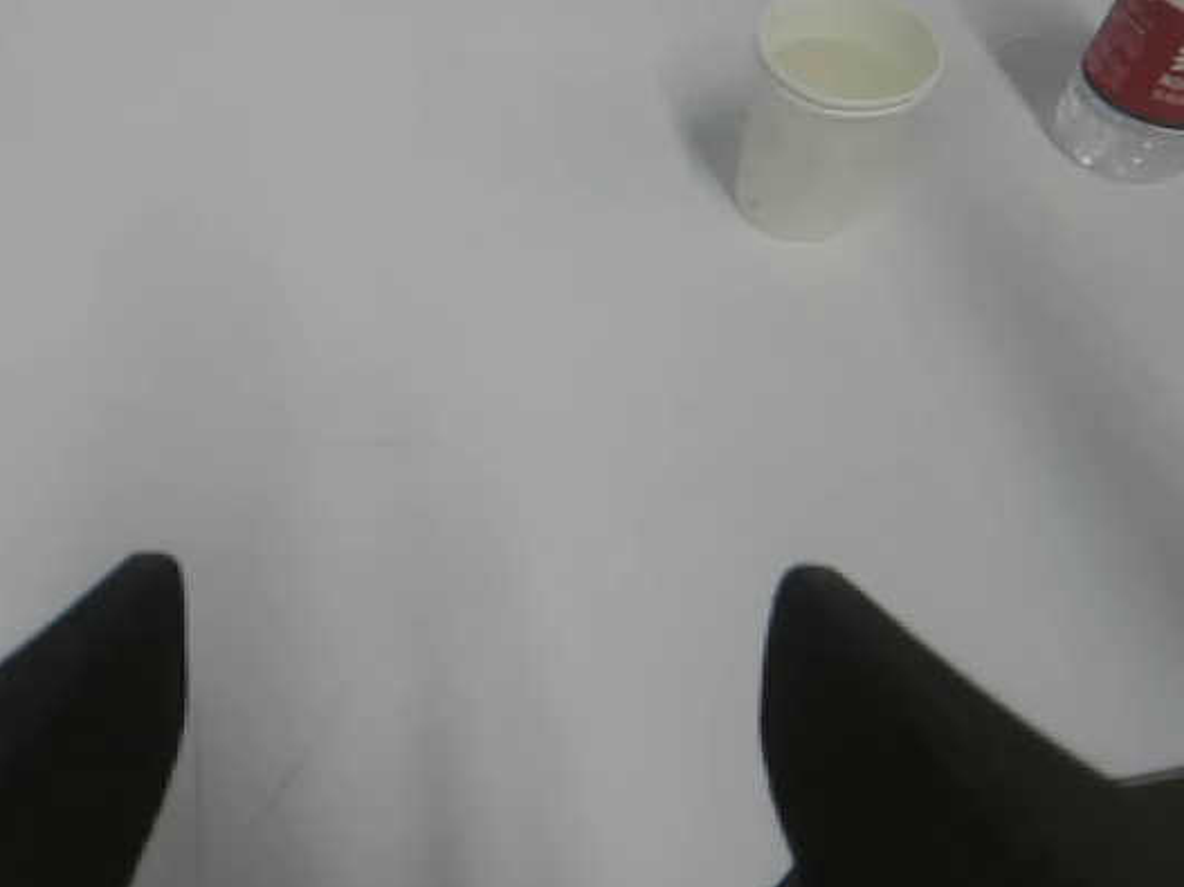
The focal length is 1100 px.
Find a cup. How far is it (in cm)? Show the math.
Location: (852, 59)
Endpoints: (751, 103), (907, 125)
Apparent size = √((907 − 751)² + (125 − 103)²) = 158 px
Real size ≈ 5.5 cm
Depth = focal length × real size / apparent size = 1100 × 5.5 / 158 = 38.3 cm
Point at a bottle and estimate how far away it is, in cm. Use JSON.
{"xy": [1122, 108], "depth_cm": 44.7}
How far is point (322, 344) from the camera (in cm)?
42.0
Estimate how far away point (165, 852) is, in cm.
30.9
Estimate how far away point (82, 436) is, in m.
0.394
